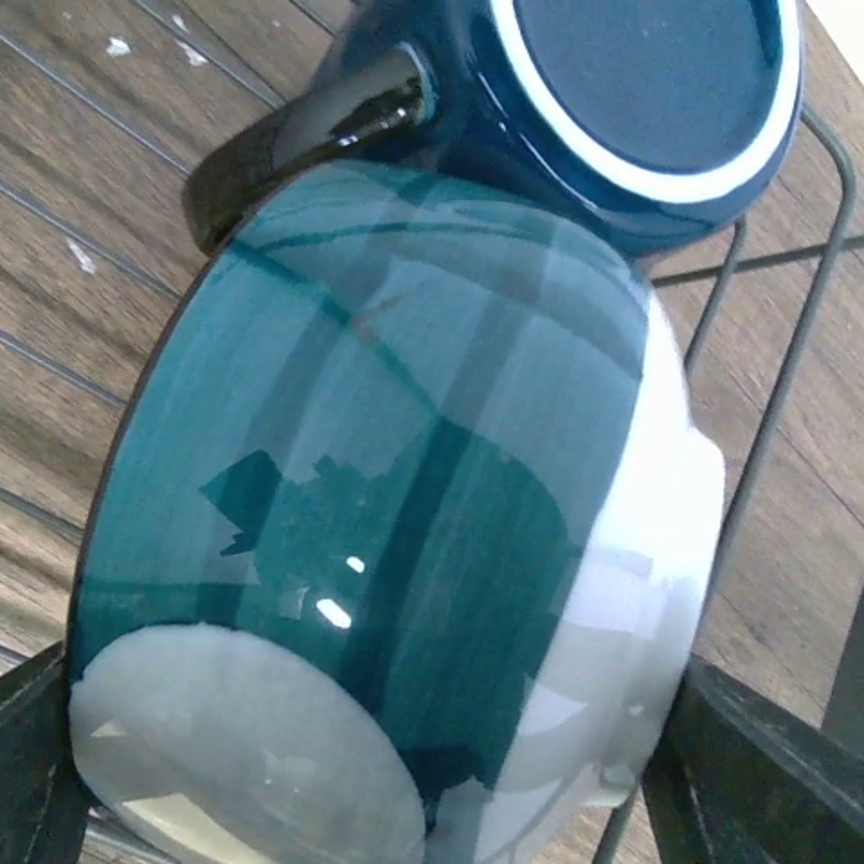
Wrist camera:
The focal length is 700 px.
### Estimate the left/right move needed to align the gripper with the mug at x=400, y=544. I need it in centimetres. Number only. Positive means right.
0.3

